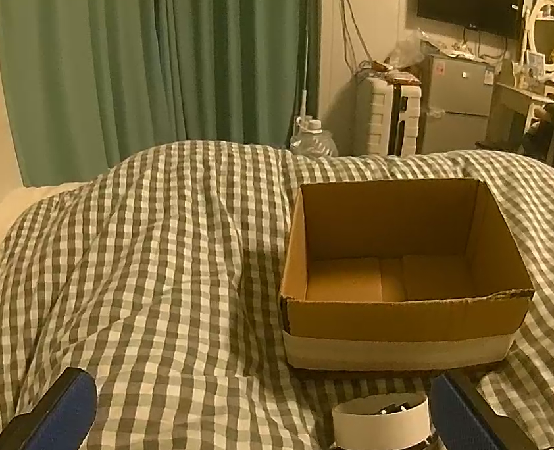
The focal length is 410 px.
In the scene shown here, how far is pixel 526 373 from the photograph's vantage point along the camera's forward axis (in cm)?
29.8

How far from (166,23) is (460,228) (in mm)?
2175

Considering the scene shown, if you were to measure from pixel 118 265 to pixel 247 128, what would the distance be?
7.261 feet

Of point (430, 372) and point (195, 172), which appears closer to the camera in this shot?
point (430, 372)

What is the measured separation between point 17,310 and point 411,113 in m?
2.02

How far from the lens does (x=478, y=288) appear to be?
42.9cm

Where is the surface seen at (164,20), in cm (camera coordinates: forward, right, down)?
(207.1, -63.3, -119.9)

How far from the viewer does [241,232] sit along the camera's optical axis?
20.03 inches

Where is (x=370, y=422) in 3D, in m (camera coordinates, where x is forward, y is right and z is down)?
(0.272, 0.072, 0.146)

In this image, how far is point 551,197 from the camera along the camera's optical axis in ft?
1.68

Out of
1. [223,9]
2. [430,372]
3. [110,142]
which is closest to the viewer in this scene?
[430,372]

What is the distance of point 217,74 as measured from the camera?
2.34m

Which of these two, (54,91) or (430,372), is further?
(54,91)

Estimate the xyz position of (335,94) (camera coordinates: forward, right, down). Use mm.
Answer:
(2374, 361, -801)

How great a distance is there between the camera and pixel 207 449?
225mm

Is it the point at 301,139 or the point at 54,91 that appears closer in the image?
the point at 54,91

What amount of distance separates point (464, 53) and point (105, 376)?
239.7 cm

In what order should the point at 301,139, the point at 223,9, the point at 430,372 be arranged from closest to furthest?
1. the point at 430,372
2. the point at 301,139
3. the point at 223,9

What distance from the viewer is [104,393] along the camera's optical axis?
24.3cm

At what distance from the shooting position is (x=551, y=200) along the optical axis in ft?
1.66

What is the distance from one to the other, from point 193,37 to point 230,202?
206.1cm

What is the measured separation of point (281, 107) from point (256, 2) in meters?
0.68

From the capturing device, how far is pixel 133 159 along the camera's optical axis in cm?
56.8
